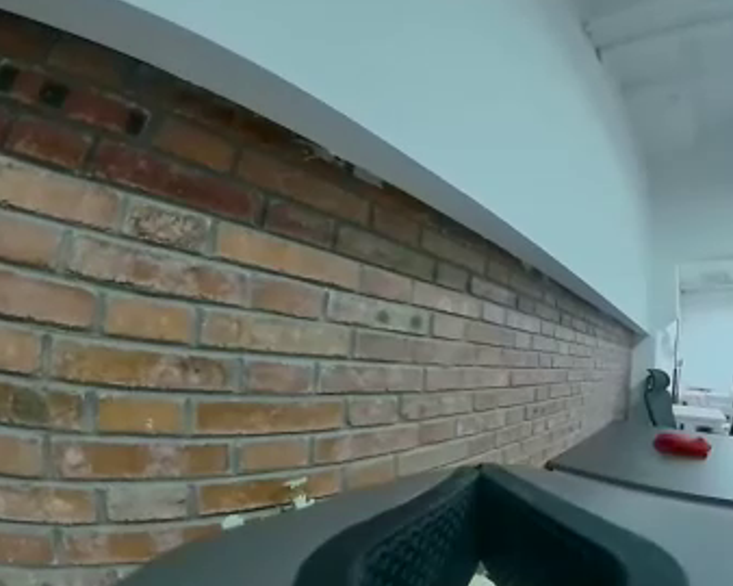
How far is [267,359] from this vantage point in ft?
1.59

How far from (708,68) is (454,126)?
2.36 m

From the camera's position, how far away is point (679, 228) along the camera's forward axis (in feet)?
6.26

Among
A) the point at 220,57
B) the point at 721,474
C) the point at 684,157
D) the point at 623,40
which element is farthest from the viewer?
the point at 684,157

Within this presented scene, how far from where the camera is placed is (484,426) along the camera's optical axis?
0.78 m

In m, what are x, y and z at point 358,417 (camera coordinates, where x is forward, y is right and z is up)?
(0.567, -0.020, -0.219)

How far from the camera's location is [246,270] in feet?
1.56

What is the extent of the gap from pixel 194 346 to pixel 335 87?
36.9 centimetres

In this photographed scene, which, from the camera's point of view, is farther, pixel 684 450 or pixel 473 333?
pixel 684 450

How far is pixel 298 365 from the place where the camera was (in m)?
0.51

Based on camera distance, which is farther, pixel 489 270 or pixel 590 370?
pixel 590 370

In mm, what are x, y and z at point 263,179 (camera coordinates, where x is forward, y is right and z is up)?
(489, -156, 166)

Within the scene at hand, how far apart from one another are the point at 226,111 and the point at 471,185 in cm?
40.7

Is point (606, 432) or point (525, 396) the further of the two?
point (606, 432)

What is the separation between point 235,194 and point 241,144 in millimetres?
75

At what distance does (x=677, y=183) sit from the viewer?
6.448 feet

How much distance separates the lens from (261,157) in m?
0.49

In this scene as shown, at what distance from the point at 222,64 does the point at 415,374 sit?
58.6 cm

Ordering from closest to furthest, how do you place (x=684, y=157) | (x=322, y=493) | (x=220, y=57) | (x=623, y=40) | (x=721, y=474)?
1. (x=220, y=57)
2. (x=322, y=493)
3. (x=721, y=474)
4. (x=623, y=40)
5. (x=684, y=157)

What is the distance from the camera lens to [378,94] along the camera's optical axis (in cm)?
43.1

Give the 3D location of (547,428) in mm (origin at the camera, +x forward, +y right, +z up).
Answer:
(1016, 642, -507)

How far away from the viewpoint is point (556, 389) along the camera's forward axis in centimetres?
106.3

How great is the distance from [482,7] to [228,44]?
621 mm
